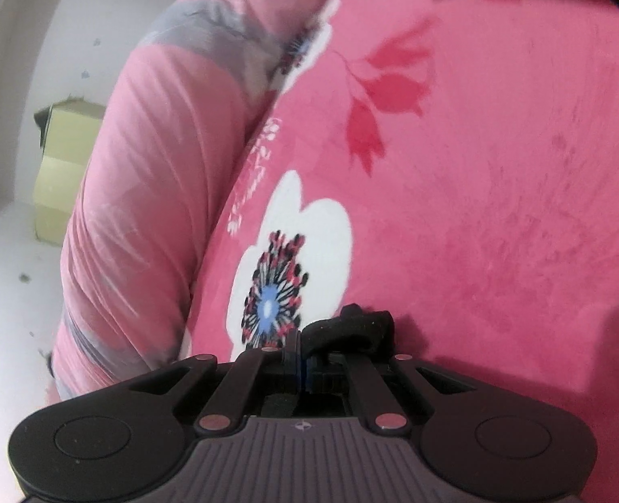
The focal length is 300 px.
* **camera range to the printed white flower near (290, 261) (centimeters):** 25.7
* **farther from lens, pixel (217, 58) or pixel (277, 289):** pixel (217, 58)
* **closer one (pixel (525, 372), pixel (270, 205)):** pixel (525, 372)
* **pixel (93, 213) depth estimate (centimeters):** 40.1
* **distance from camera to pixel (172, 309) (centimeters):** 54.3
